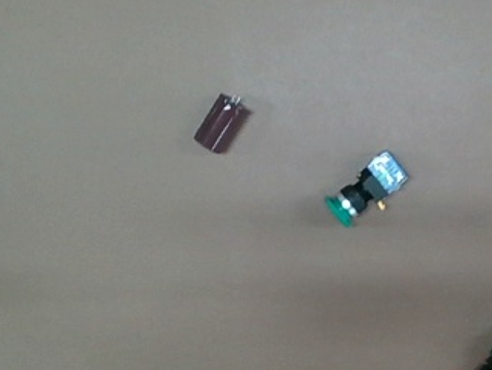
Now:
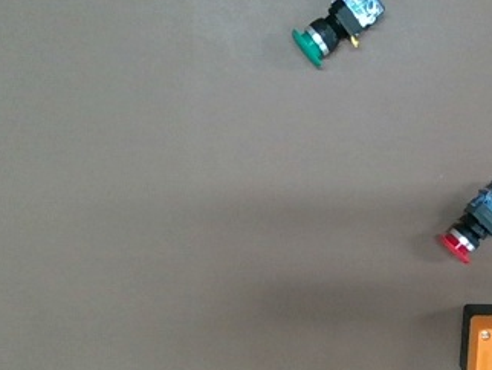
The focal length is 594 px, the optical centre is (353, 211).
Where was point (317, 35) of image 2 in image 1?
[346, 202]
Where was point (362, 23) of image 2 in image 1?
[388, 190]
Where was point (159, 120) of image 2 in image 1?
[206, 273]
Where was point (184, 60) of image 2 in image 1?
[228, 221]
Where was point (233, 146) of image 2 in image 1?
[272, 295]
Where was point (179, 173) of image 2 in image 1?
[224, 320]
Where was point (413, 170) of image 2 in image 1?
[439, 316]
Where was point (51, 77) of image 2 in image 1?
[112, 237]
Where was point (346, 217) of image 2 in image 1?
[377, 359]
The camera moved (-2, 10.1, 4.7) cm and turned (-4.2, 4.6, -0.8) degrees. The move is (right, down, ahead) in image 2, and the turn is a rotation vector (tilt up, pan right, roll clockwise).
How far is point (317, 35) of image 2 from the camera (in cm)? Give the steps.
In image 1: (346, 202)
Lens distortion: small
Corrected for the turn = (346, 202) rotated by (4.2, -4.6, 0.8) degrees = (298, 158)
Parallax in y = 158 - 35 = 123 px
Pixels from centre = 158 - 211 = -53 px
Depth = (focal length * move down - pixels from centre * move ahead) / parallax = (594 * 10.1 - (-53) * 4.7) / 123 = (5999.4 - (-249.1)) / 123 = 6248.5 / 123 = 50.8 cm
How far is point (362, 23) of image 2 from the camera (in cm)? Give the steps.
In image 1: (388, 190)
Lens distortion: small
Corrected for the turn = (388, 190) rotated by (4.2, -4.6, 0.8) degrees = (341, 146)
Parallax in y = 146 - 23 = 123 px
Pixels from centre = 146 - 211 = -65 px
Depth = (focal length * move down - pixels from centre * move ahead) / parallax = (594 * 10.1 - (-65) * 4.7) / 123 = (5999.4 - (-305.5)) / 123 = 6304.9 / 123 = 51.3 cm
